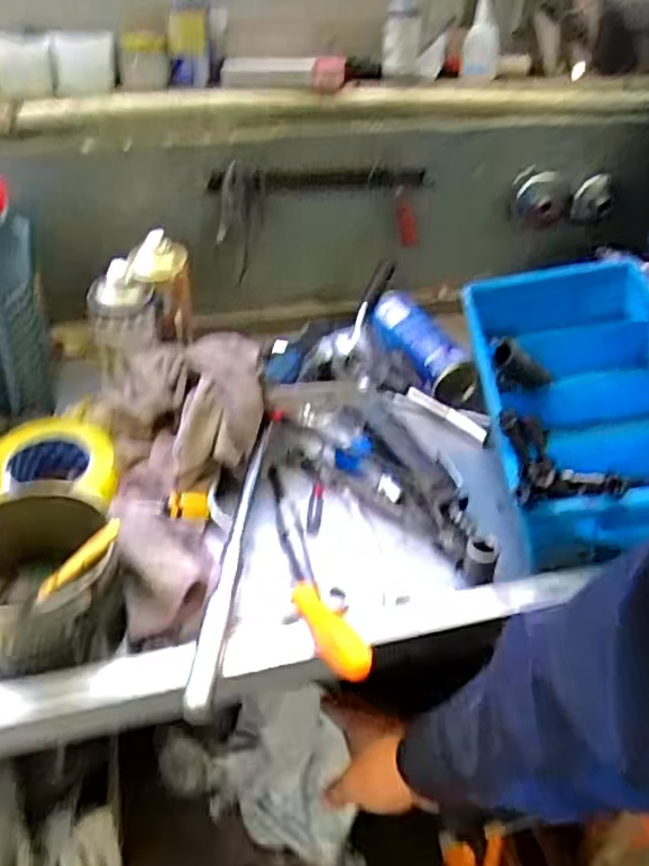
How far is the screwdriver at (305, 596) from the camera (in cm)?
61.7
